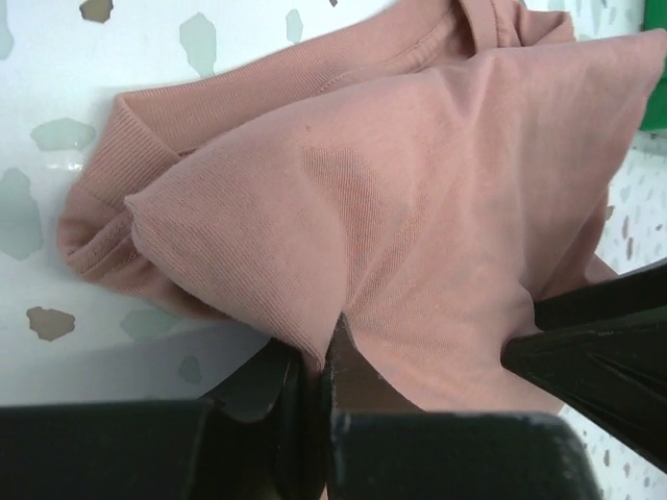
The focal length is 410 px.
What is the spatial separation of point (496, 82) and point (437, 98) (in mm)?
33

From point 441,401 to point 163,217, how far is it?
5.35 inches

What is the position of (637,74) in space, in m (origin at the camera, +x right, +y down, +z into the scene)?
(0.139, -0.084, 0.189)

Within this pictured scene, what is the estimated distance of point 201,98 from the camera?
0.399 feet

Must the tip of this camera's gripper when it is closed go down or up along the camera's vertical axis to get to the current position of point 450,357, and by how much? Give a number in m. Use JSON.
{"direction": "down", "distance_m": 0.020}

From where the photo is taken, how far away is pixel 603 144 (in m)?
0.199

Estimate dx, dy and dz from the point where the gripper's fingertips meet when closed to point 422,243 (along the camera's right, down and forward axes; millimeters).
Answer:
(39, -28, 6)

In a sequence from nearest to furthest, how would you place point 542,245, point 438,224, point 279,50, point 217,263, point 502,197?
point 217,263 < point 279,50 < point 438,224 < point 502,197 < point 542,245

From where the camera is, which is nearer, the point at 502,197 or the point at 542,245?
the point at 502,197

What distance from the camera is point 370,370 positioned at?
0.092m

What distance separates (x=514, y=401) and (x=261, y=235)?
163 millimetres

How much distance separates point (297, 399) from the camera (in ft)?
0.271

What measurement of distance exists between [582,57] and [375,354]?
0.514ft

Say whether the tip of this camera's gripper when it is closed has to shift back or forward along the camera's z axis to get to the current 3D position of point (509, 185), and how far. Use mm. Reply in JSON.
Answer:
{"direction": "forward", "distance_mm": 34}

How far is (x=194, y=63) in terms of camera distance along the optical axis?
0.122m

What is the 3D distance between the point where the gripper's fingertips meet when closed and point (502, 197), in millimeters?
101

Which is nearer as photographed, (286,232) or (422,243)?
(286,232)

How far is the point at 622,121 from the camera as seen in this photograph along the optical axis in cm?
19.8

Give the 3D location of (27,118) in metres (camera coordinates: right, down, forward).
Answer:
(-0.077, -0.033, 0.099)

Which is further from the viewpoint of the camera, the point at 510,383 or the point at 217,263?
the point at 510,383

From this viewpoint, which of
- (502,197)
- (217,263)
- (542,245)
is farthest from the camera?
(542,245)

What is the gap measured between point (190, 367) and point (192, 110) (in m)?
0.079

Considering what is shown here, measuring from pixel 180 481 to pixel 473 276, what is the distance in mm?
164

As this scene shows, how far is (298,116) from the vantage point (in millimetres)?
121

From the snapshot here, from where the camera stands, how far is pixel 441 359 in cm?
17.1

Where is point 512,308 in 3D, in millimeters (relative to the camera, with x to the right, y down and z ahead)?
(85, 27, 199)

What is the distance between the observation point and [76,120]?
10.5 centimetres
